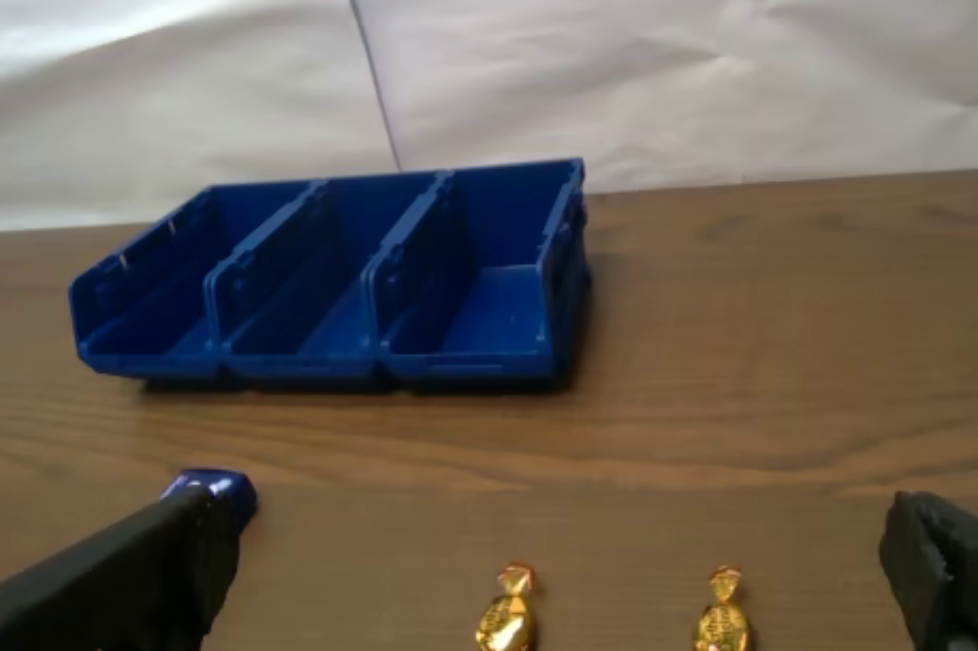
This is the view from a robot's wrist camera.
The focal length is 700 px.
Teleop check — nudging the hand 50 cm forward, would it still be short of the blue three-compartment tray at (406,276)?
No.
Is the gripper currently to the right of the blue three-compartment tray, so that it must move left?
Yes.
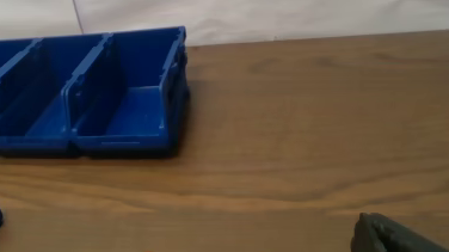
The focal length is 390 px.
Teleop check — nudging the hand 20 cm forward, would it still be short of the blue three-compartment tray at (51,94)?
Yes.
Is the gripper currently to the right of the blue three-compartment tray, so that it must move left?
Yes.
